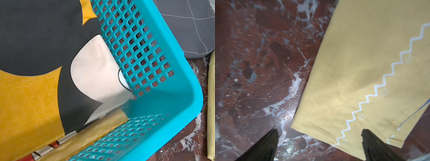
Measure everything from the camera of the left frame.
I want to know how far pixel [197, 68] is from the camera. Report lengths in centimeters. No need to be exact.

Roughly 43 centimeters.

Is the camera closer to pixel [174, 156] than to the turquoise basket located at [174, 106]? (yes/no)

No.

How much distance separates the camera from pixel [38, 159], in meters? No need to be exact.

Its depth is about 0.23 meters.

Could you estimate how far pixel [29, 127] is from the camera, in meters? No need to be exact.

0.23 meters.

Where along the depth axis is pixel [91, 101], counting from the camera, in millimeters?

261 millimeters.

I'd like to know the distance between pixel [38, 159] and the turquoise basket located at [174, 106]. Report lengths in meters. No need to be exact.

Estimated: 0.16 meters.

